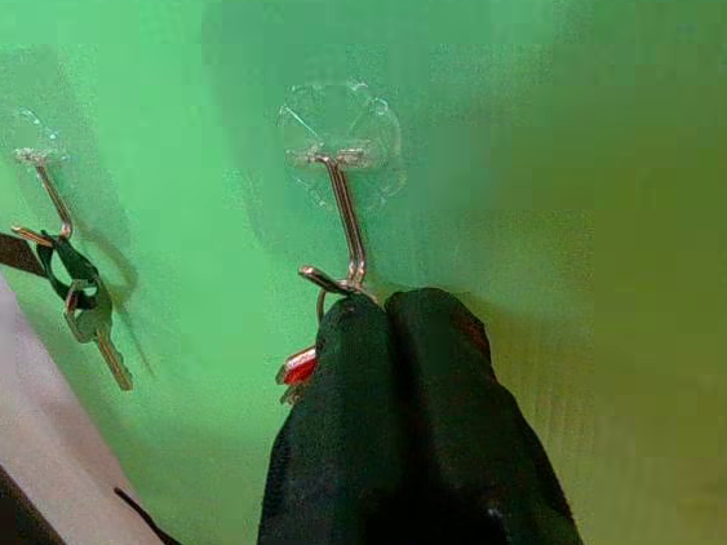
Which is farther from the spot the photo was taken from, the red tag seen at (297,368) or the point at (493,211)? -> The red tag seen at (297,368).
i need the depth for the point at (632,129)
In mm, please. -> 70 mm.
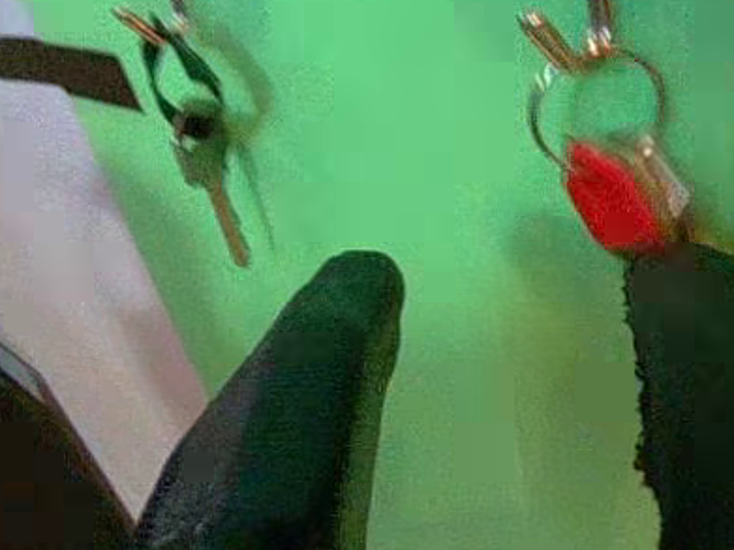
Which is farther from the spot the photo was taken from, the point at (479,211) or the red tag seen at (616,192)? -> The point at (479,211).
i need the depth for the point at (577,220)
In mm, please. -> 120 mm.
